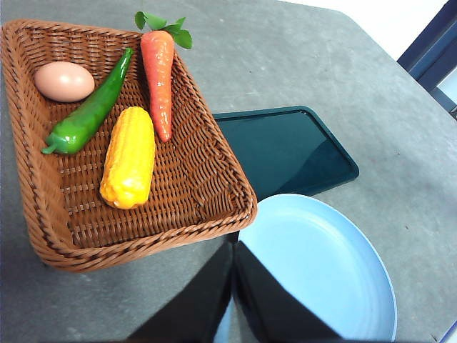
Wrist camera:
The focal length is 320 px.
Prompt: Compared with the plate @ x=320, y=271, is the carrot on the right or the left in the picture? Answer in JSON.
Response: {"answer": "left"}

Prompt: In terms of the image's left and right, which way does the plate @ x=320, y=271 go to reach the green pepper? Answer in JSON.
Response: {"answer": "left"}

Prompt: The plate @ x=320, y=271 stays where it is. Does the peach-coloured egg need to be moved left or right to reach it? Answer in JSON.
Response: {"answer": "right"}

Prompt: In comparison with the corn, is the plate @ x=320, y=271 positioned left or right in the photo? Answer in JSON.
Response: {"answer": "right"}

